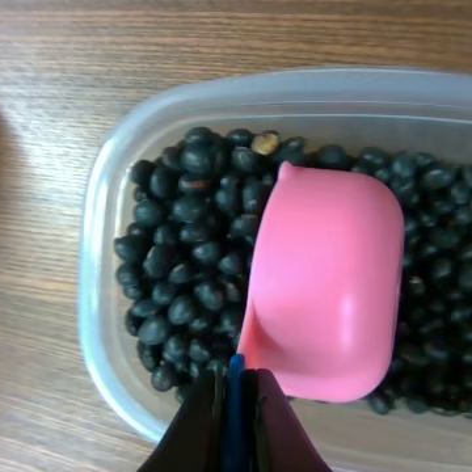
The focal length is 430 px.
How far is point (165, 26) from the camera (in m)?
0.204
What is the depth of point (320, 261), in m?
0.125
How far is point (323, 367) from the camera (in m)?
0.124
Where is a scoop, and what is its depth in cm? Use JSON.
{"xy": [317, 329], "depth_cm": 12.3}
